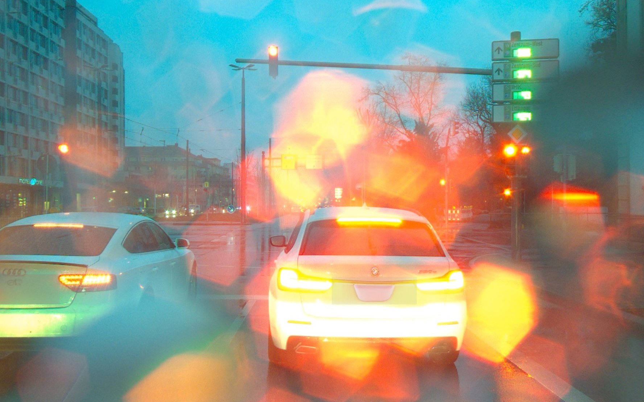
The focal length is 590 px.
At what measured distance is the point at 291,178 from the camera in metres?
69.4

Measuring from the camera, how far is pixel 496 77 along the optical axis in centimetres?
1634

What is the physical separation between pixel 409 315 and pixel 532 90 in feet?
42.7

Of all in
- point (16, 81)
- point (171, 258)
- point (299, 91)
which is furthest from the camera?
point (16, 81)

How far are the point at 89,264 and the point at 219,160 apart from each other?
3986 centimetres

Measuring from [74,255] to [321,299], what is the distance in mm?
2195

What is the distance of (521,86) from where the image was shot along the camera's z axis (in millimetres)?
16200

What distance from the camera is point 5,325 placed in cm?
492

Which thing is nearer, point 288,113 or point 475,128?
point 475,128

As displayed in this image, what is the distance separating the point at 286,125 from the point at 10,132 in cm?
3498

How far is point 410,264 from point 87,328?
2765 mm

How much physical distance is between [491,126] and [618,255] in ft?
16.1

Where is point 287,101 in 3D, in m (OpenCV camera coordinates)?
(-4.06, -11.14, 68.63)

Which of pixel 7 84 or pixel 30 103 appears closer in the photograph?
pixel 7 84

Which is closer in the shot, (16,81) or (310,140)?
(310,140)

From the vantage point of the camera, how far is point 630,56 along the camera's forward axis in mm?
15224

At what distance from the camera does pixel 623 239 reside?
18.3 m

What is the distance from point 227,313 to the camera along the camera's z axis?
4.72 m

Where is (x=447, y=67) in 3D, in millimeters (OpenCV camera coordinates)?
(3563, -3612, 16574)

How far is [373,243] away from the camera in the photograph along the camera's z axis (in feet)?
16.0

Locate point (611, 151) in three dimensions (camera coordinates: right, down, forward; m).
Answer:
(7.78, -1.28, 15.65)

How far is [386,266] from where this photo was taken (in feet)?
15.9

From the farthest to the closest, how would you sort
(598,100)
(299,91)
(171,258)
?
(299,91) > (598,100) > (171,258)
